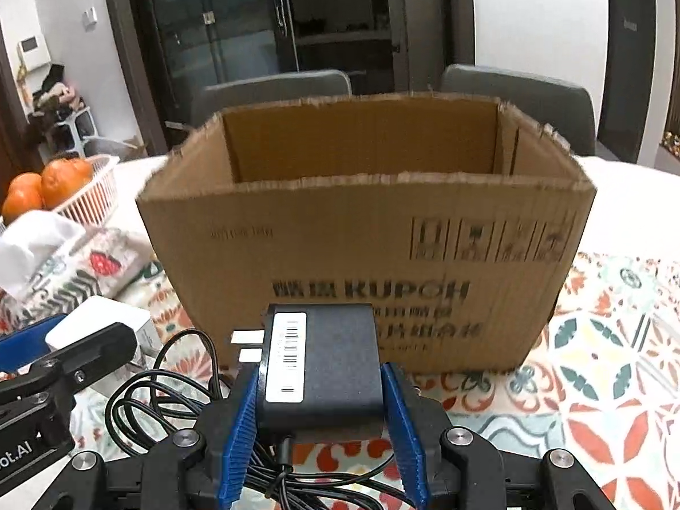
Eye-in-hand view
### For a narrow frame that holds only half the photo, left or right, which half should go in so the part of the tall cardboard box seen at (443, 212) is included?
right

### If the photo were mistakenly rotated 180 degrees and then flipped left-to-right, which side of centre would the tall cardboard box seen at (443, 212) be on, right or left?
right

